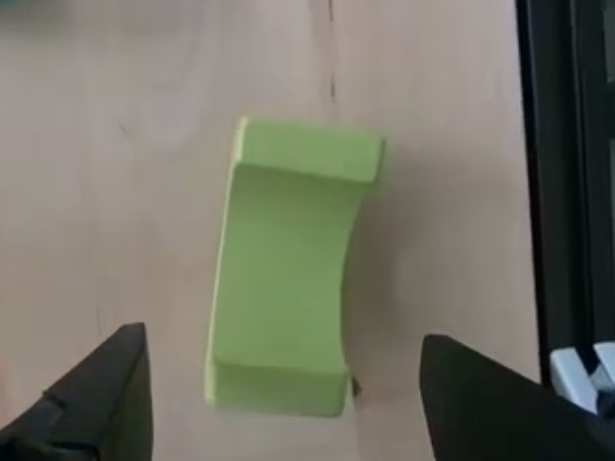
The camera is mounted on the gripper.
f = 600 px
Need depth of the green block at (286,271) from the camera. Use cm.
Approximately 12.8 centimetres.
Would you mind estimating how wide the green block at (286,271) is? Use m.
Approximately 0.027 metres.
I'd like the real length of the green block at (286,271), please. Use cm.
Approximately 5.8 centimetres.
